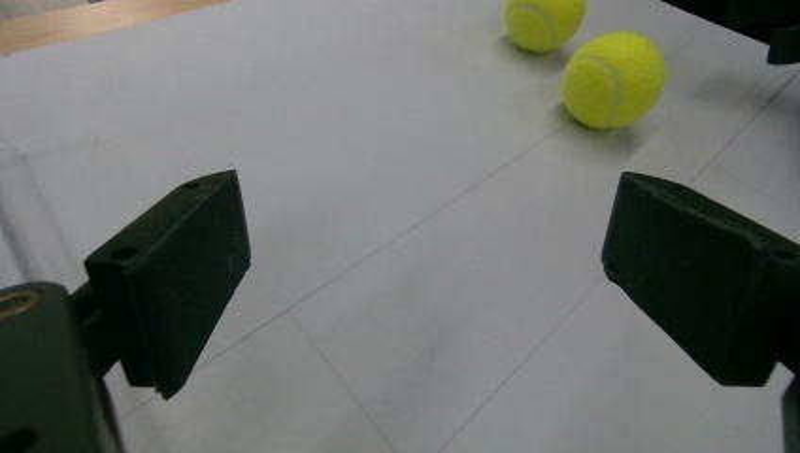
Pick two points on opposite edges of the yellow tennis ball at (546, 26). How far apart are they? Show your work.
Physical size ≈ 5.7 cm
Edge pixels: (508, 26), (578, 26)
Size in pixels = 578 − 508 = 70 px
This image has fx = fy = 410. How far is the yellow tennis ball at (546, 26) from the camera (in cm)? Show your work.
Depth = focal length × physical size / size in pixels = 410 × 5.7 / 70 = 33.4 cm
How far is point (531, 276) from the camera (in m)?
0.22
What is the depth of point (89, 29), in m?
0.37
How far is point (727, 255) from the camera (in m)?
0.07
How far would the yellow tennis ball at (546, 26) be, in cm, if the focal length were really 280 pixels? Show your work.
Depth = focal length × physical size / size in pixels = 280 × 5.7 / 70 = 22.8 cm
